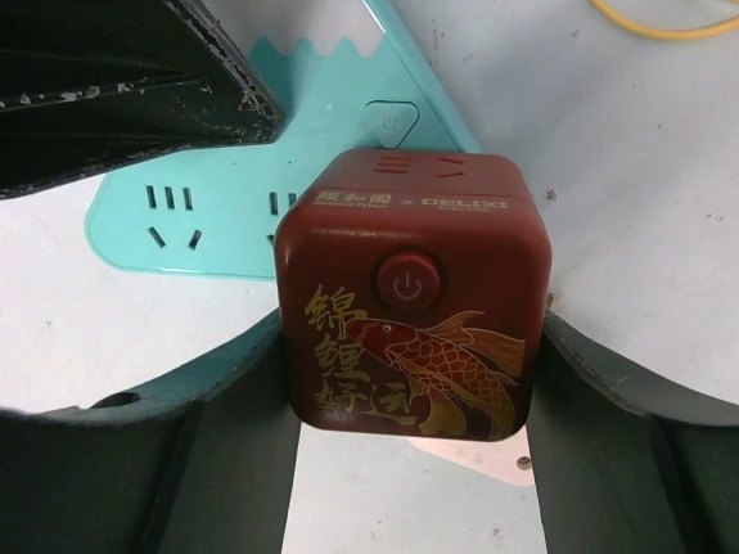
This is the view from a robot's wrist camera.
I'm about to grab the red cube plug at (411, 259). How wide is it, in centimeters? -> 5.5 cm
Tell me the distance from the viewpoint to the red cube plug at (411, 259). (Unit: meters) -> 0.098 m
